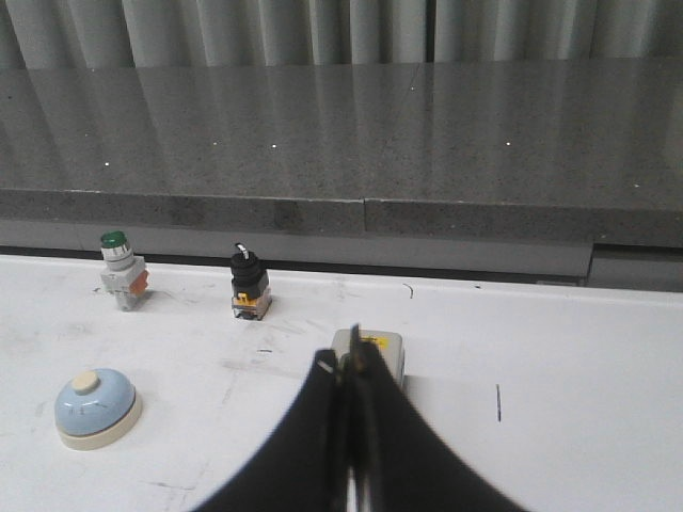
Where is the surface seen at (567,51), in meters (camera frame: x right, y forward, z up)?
(0.425, 0.985, 0.357)

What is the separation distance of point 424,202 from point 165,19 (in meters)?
0.889

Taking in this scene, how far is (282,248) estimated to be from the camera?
0.590 m

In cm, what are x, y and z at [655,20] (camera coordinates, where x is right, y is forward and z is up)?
(56.3, 93.8, 39.5)

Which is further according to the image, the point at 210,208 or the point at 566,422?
the point at 210,208

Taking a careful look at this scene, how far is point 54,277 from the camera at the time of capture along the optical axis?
619 mm

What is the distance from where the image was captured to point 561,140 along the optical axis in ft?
2.067

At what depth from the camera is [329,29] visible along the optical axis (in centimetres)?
107.1

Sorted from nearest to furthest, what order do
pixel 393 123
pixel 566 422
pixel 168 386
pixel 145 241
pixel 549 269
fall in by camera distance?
pixel 566 422 < pixel 168 386 < pixel 549 269 < pixel 145 241 < pixel 393 123

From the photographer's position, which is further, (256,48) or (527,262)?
(256,48)

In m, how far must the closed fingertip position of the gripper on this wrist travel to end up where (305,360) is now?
0.362

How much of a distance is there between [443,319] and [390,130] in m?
0.301

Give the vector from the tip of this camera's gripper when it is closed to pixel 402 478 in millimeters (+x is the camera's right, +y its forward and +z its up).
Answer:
(5, -50, 2)

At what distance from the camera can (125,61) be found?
3.993ft

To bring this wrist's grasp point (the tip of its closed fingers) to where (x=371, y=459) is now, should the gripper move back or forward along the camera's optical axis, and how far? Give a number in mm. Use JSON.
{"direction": "back", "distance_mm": 44}

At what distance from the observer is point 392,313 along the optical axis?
20.35 inches

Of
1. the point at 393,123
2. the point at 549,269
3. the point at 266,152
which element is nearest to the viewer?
the point at 549,269

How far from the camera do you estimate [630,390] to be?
41.4cm

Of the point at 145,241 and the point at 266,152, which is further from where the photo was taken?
the point at 266,152

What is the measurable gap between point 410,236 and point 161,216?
276 mm

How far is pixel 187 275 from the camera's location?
0.601 metres

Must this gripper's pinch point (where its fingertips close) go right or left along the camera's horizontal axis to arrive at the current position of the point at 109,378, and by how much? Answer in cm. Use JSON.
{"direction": "left", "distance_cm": 18.3}

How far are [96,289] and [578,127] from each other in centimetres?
60.8

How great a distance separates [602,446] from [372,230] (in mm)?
275

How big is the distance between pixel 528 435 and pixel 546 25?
2.818 ft

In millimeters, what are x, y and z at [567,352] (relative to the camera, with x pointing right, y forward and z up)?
(197, 455, -94)

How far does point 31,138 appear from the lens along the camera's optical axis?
0.777 meters
